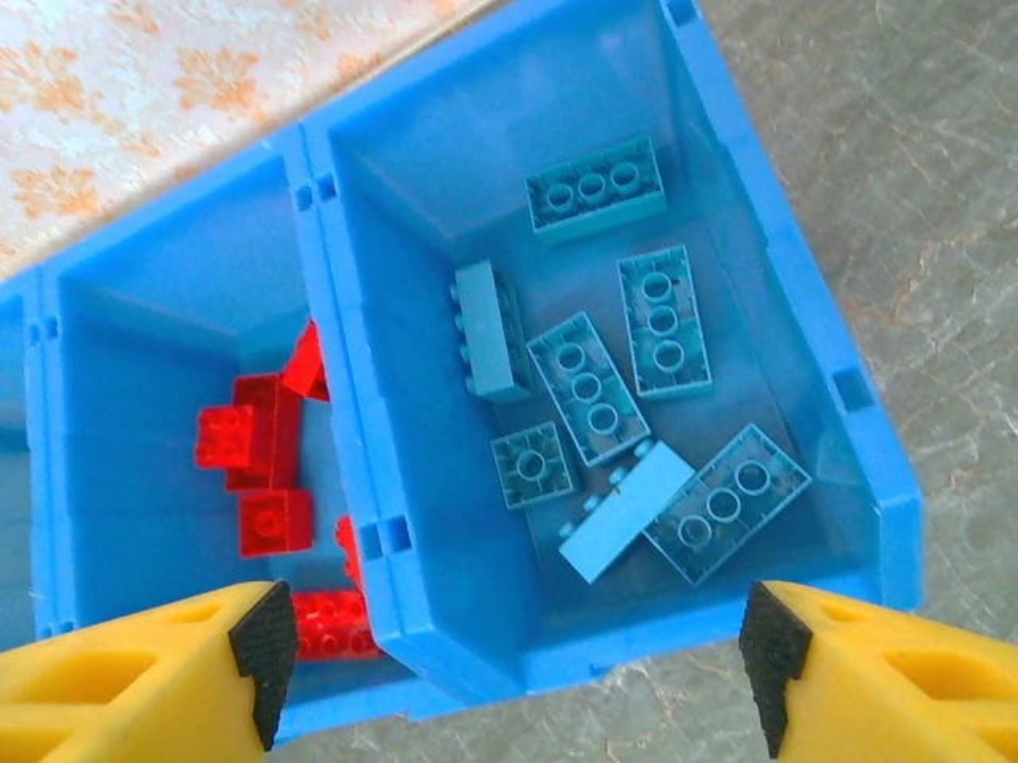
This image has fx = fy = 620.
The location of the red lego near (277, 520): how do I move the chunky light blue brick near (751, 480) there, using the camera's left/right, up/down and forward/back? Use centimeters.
21.9 cm left, 3.3 cm down, 7.4 cm forward
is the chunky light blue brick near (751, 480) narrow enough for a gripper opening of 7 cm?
yes
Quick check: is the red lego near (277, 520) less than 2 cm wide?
no
